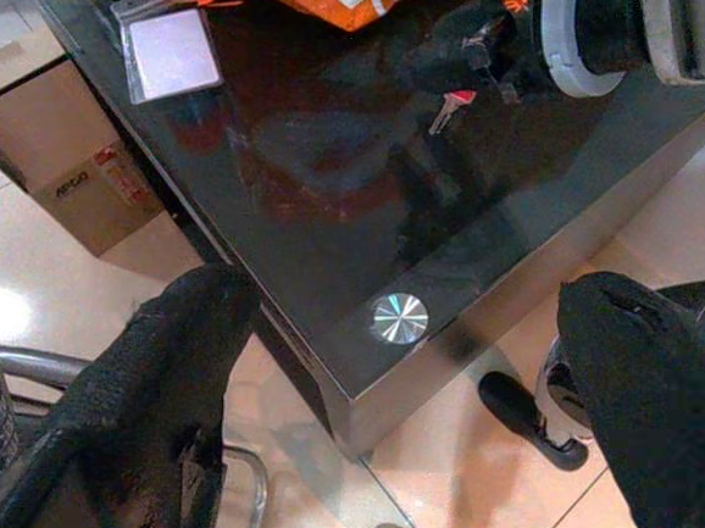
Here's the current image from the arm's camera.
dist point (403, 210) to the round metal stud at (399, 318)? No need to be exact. 71 millimetres.
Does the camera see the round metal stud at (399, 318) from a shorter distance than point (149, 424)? No.
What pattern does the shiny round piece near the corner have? light and dark wedges radiating from the centre
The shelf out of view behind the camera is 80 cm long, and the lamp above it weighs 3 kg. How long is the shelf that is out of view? 80 cm
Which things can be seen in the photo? black table, key, cardboard box, shiny disc, white card in a clear holder
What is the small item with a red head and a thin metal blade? a key
